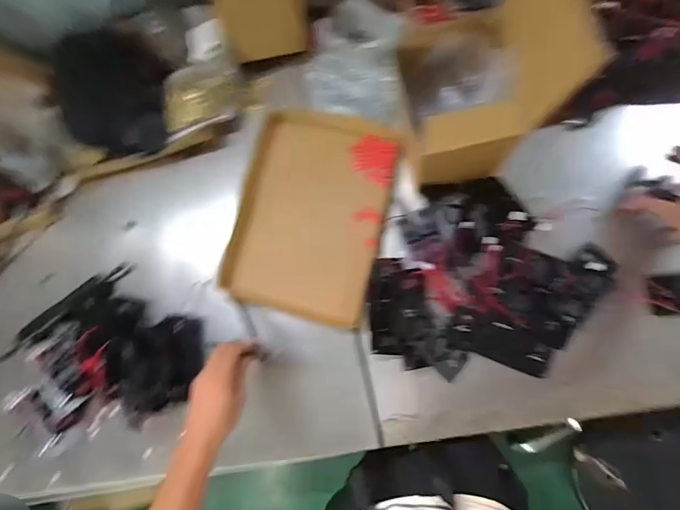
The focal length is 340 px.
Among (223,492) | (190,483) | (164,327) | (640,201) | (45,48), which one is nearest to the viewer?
(190,483)

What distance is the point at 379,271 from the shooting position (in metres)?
0.506

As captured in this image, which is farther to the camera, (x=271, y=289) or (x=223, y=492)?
(x=223, y=492)

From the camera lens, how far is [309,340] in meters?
0.529

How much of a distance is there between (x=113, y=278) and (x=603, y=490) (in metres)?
1.092

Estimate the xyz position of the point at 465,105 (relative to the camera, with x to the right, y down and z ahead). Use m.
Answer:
(0.156, -0.187, 0.426)

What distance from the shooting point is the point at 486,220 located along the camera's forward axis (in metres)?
0.488

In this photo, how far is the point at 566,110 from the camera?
506 mm

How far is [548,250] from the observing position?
1.571ft

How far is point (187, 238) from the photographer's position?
3.250 ft

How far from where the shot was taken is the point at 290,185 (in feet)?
1.775

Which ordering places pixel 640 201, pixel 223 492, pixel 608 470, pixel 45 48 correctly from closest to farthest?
pixel 640 201 → pixel 45 48 → pixel 608 470 → pixel 223 492

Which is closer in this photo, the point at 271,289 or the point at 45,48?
the point at 271,289

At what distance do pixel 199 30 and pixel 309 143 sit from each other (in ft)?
0.868

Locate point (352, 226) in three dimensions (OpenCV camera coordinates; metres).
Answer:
(0.020, -0.047, 0.564)

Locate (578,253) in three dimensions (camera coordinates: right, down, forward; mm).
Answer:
(322, -3, 461)

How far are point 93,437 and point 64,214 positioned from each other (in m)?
0.430

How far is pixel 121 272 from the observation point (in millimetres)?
635

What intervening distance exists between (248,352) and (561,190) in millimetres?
518

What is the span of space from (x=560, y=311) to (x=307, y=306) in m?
0.359

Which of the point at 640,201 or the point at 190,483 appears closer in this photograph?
the point at 190,483

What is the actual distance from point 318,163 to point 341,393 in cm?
36.3

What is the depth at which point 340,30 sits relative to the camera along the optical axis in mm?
515
